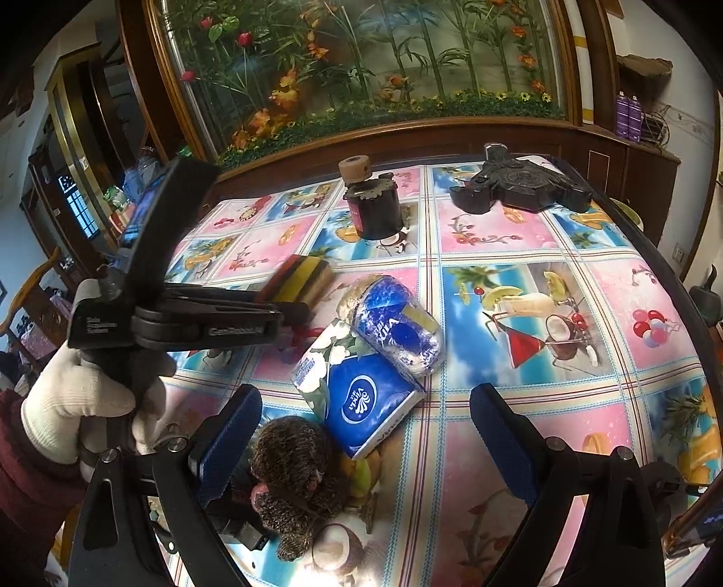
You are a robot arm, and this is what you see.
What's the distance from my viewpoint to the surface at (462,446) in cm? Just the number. 14
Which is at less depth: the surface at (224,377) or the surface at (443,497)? surface at (443,497)
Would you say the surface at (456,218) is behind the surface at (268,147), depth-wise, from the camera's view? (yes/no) No.
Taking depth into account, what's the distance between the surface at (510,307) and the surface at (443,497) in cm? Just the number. 15
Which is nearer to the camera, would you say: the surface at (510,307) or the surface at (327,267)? surface at (510,307)
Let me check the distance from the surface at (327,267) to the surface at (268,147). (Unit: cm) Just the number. 118
